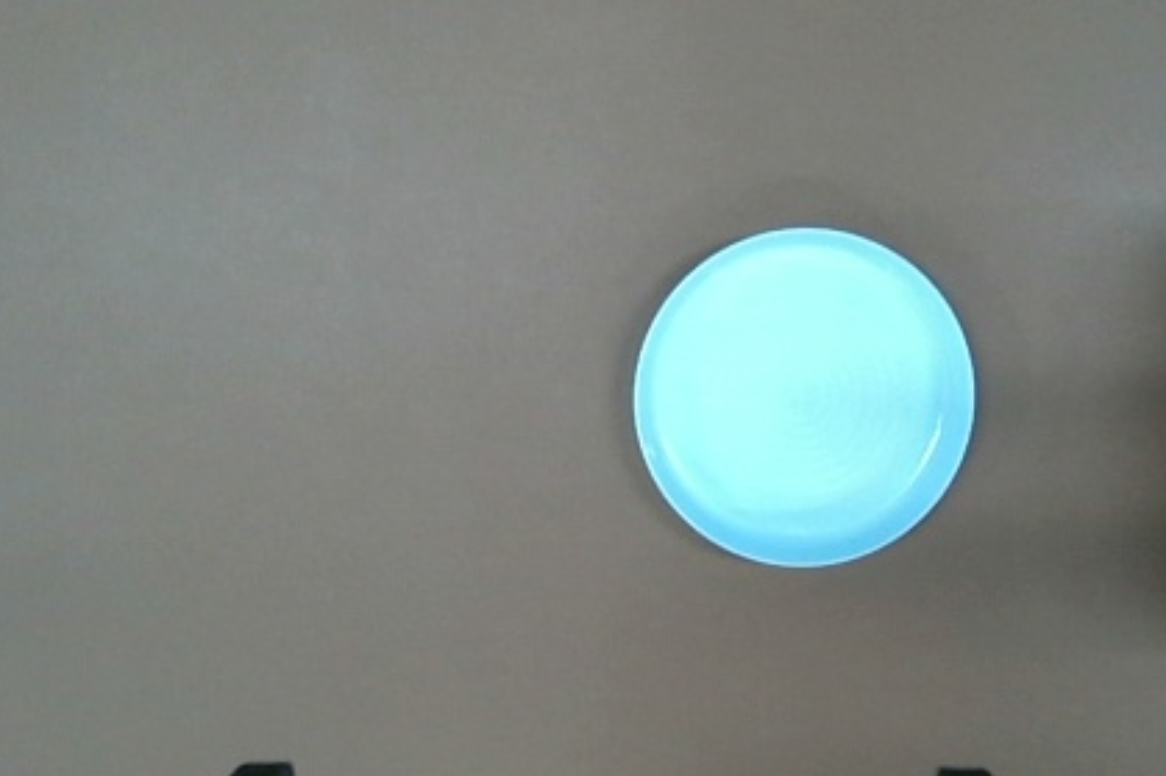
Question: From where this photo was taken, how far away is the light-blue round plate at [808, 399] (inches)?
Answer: 23.9

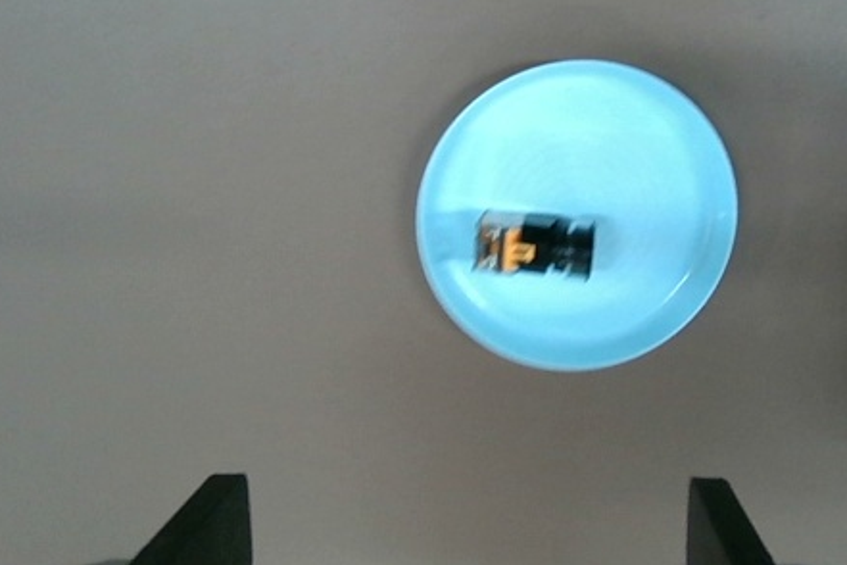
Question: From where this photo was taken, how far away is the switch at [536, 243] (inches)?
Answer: 16.4

